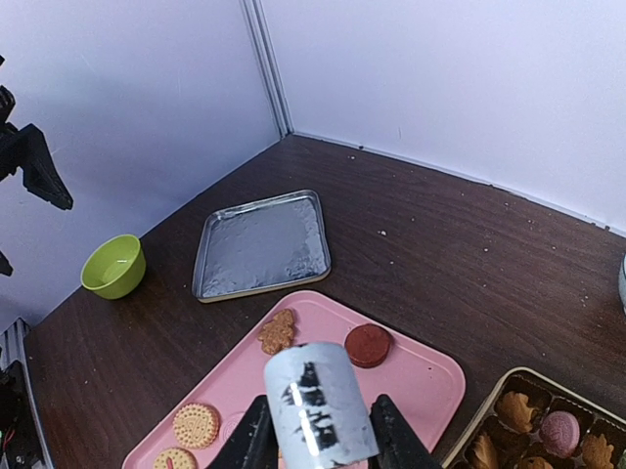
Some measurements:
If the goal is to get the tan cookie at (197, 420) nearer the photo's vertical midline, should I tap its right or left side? Left
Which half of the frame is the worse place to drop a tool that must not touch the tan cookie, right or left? Left
